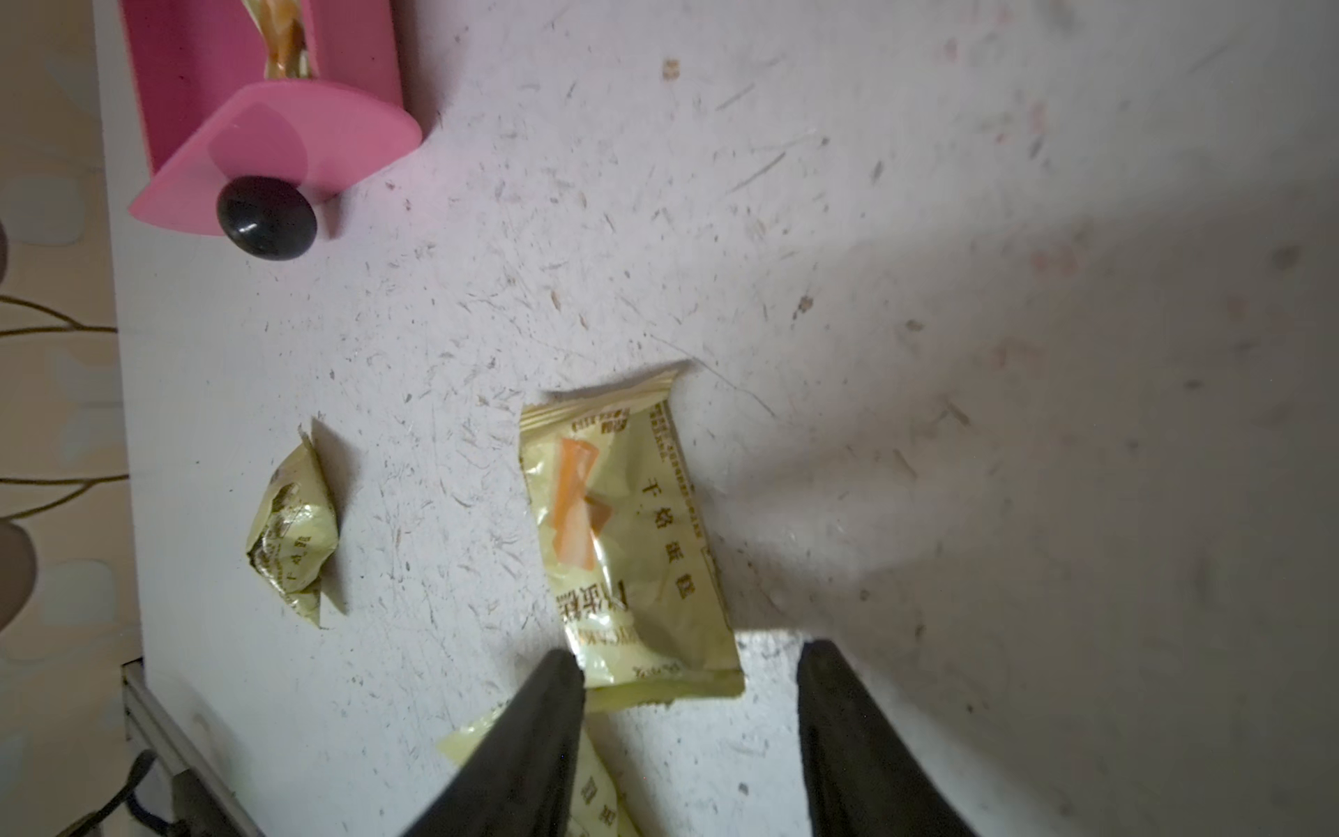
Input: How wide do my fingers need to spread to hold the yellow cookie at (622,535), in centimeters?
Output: 4 centimeters
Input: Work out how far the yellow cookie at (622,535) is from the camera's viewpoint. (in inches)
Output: 4 inches
